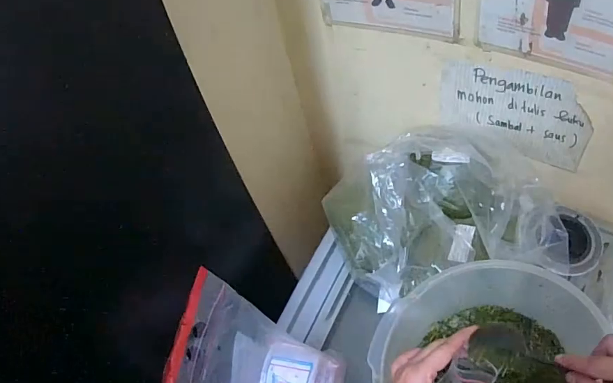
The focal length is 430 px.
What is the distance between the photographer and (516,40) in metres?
0.51

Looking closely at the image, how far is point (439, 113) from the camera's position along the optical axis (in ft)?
2.24

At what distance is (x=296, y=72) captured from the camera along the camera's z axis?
2.592 ft

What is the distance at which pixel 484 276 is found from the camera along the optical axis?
20.68 inches

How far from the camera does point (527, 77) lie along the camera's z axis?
542 mm

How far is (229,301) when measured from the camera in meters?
0.54

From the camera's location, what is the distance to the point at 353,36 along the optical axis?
2.174ft

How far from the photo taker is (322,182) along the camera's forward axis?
96.6 centimetres
